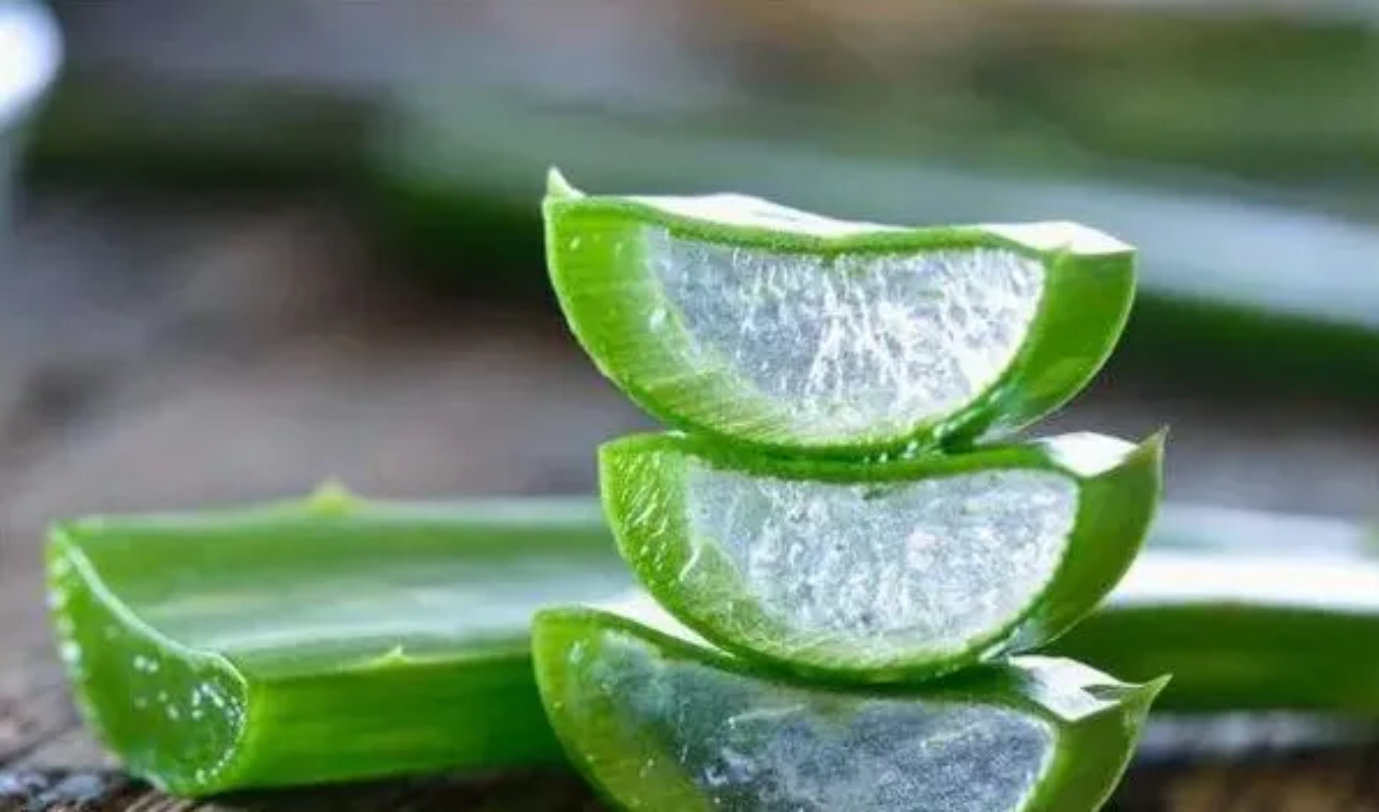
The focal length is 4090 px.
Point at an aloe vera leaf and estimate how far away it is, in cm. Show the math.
Location: (318, 637)
Opposite edges: (63, 655), (628, 581)
Apparent span = sqrt((628 - 63)**2 + (655 - 581)**2) = 570 px
Real span ~ 6.0 cm
Distance from the camera = focal length * real span / apparent span = 4090 * 6.0 / 570 = 43.1 cm
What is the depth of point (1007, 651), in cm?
38.8
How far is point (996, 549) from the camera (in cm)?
38.2
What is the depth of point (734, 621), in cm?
39.4
